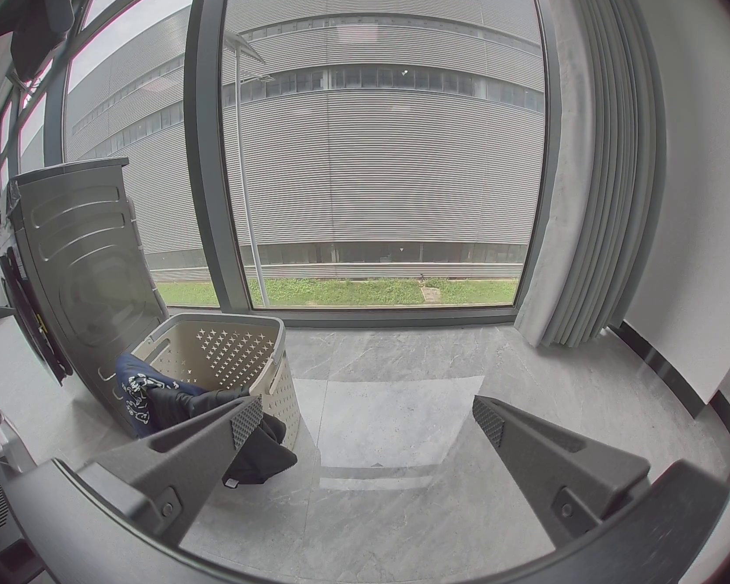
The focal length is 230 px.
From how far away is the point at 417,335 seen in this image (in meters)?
1.042

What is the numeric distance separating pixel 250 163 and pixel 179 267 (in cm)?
70.1

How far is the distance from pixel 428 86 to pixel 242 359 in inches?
46.62

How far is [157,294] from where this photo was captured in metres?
0.649

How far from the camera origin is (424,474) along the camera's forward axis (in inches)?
19.91

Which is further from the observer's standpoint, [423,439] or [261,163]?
[261,163]

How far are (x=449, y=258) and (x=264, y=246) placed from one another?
87.0cm

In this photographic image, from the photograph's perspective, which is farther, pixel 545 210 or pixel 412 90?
pixel 545 210

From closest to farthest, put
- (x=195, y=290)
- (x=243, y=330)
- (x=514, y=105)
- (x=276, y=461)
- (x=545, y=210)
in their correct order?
1. (x=276, y=461)
2. (x=243, y=330)
3. (x=514, y=105)
4. (x=545, y=210)
5. (x=195, y=290)

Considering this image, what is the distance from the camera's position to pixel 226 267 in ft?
2.988

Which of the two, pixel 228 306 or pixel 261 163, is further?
pixel 228 306

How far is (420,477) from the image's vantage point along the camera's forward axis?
0.499m

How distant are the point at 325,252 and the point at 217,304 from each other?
0.691 metres

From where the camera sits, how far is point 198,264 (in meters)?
1.012

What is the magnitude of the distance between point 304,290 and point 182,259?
0.695 metres

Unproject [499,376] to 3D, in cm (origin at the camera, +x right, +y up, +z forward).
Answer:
(52.6, -33.2, 79.1)

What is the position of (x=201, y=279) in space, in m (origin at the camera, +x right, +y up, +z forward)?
(-0.869, 0.059, 1.055)

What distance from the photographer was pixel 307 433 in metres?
0.617

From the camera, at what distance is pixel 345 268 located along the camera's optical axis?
105.5cm

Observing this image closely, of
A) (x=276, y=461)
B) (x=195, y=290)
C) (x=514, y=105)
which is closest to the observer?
(x=276, y=461)

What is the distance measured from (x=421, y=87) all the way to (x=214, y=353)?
120.9 cm

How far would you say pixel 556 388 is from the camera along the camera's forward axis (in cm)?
69.6

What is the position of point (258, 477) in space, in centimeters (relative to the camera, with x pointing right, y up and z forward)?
(-22.0, -39.0, 37.1)
